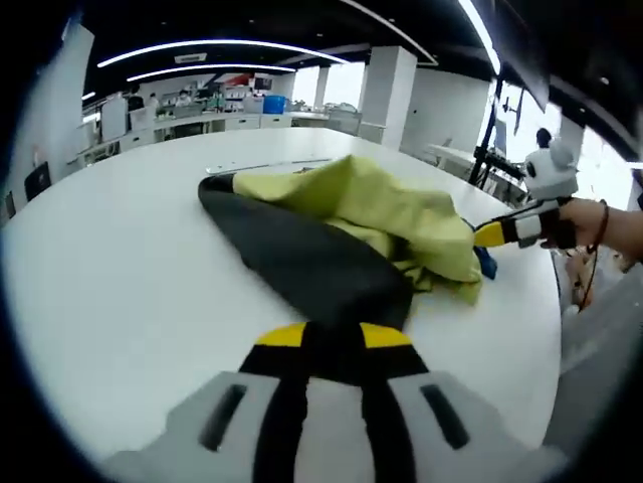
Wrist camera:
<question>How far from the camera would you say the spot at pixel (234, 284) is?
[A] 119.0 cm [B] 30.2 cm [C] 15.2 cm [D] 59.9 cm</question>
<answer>[C] 15.2 cm</answer>
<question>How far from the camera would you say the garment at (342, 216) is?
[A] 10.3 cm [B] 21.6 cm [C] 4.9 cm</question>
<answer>[B] 21.6 cm</answer>
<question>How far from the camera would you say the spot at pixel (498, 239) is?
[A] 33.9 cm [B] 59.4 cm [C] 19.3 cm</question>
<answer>[C] 19.3 cm</answer>
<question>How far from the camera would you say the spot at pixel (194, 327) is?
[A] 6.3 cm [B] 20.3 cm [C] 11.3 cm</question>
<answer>[C] 11.3 cm</answer>
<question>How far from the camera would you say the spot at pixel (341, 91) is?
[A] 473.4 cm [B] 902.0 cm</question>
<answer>[A] 473.4 cm</answer>
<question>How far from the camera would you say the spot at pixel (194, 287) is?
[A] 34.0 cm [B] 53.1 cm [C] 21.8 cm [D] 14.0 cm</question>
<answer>[D] 14.0 cm</answer>
